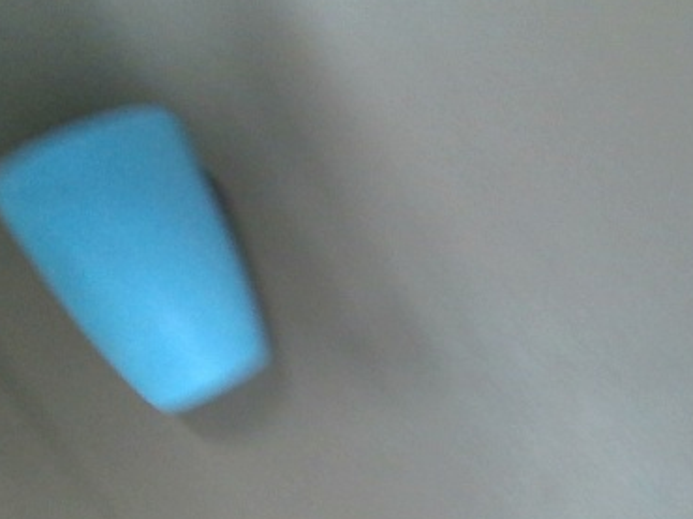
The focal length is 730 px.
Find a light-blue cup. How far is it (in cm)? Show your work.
Pixel: (107, 205)
Edge pixels: (66, 126), (203, 401)
Size in pixels = sqrt((203 - 66)^2 + (401 - 126)^2) = 307 px
Actual size ≈ 11.3 cm
Distance from the camera = focal length * actual size / size in pixels = 730 * 11.3 / 307 = 26.9 cm
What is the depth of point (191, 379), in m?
0.288
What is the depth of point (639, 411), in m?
0.341
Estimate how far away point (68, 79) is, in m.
0.315
